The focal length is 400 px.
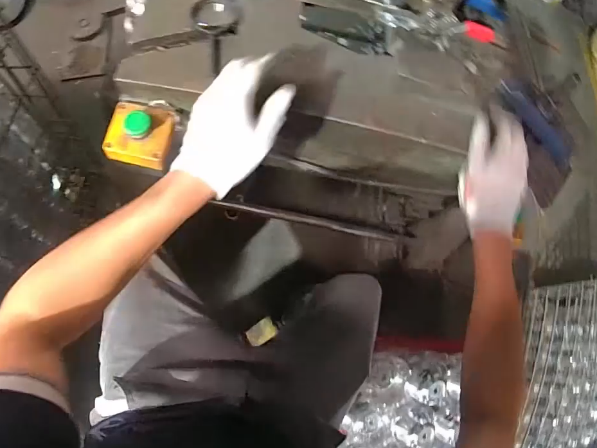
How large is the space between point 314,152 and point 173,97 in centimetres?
22.5

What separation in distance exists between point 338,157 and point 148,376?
1.353 ft

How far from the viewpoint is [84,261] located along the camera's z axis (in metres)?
0.300

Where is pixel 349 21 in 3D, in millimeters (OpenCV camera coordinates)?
(233, -723, 1331)

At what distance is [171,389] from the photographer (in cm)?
49.0

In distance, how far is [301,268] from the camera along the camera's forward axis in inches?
44.35

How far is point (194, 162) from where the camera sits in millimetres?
354

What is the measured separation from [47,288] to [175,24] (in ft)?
1.237

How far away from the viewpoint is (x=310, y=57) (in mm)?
489

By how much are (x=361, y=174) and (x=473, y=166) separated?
9.76 inches

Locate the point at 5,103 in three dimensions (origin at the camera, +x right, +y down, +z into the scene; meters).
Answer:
(-0.468, -0.191, 0.489)

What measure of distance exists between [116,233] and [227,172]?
11.4cm

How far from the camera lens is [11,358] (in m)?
0.241

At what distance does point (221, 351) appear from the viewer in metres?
0.558

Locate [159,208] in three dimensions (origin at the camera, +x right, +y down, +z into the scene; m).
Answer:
(-0.121, -0.013, 0.330)

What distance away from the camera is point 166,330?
0.564 metres

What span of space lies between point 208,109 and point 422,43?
1.003 ft

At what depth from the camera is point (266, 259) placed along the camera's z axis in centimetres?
114.3
